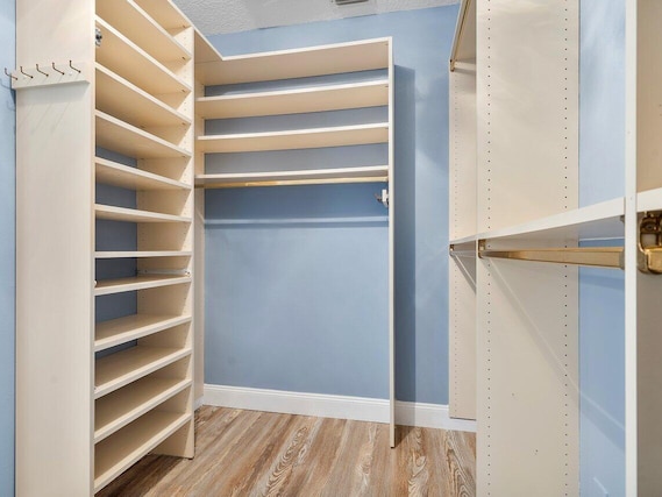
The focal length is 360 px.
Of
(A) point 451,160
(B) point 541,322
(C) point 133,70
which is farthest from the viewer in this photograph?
(A) point 451,160

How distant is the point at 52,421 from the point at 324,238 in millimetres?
1573

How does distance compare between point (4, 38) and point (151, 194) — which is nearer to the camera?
point (4, 38)

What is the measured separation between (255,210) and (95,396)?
1.41m

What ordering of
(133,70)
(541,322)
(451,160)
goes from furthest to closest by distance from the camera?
1. (451,160)
2. (133,70)
3. (541,322)

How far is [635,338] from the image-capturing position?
409mm

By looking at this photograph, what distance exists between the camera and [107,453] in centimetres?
150

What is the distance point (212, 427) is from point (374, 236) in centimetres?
151

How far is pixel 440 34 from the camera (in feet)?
7.21

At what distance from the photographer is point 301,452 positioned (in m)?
1.90

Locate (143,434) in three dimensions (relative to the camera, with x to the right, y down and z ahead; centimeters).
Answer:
(-86, 85, 165)

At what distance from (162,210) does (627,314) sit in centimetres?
194

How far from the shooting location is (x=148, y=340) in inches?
76.0

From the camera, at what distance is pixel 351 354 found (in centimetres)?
230

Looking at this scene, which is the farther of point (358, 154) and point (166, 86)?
point (358, 154)

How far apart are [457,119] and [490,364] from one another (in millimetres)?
1491

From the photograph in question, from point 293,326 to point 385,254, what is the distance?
29.9 inches

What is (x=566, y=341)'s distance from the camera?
1.14m

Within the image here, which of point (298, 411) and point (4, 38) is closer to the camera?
point (4, 38)

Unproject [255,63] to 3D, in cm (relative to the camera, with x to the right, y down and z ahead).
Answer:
(-45, -111, 217)

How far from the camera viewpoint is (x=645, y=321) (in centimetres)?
41

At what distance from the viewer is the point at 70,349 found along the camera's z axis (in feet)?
4.19

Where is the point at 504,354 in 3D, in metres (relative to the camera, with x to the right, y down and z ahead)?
(0.56, 0.34, 1.18)
